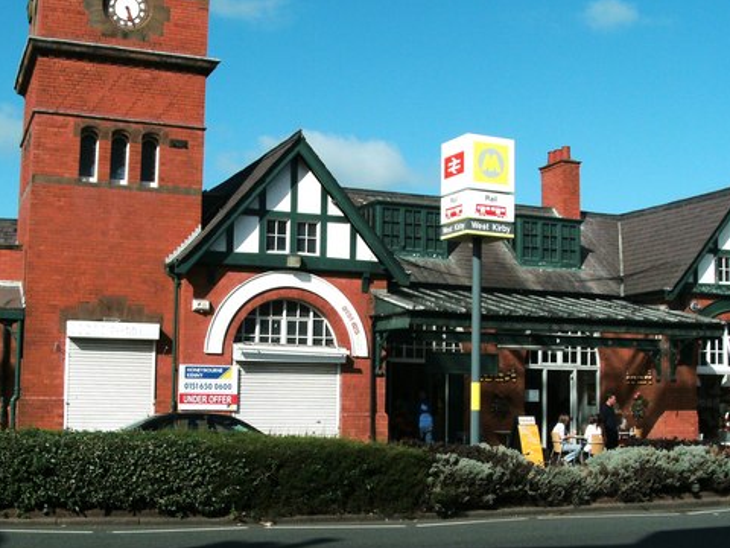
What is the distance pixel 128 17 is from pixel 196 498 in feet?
42.2

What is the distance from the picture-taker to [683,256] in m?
29.4

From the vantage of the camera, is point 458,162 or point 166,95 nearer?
point 458,162

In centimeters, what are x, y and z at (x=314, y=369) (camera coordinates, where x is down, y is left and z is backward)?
(212, 114, -2402)

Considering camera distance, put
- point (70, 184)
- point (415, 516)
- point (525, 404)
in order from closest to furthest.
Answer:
point (415, 516) → point (70, 184) → point (525, 404)

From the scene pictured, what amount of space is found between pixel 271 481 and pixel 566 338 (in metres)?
11.9

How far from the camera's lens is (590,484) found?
17.3m

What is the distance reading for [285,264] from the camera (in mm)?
23743

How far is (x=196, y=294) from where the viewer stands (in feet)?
75.9

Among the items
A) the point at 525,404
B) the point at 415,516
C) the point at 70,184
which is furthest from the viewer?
the point at 525,404

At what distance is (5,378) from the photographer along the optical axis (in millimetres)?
22844

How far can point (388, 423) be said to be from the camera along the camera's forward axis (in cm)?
2503

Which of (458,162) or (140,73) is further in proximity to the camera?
(140,73)

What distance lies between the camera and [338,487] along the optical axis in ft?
49.7

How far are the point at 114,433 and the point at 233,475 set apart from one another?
1.81m

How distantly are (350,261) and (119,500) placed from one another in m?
10.9

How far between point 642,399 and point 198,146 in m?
13.3

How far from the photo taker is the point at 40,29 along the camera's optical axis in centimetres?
2288

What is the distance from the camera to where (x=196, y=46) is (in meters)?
24.1

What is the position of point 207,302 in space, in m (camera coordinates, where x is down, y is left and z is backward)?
(0.60, 3.35, -22.98)

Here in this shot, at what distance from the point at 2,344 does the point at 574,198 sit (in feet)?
55.4

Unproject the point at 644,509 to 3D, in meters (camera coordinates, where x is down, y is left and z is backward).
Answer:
(3.85, -4.57, -17.54)
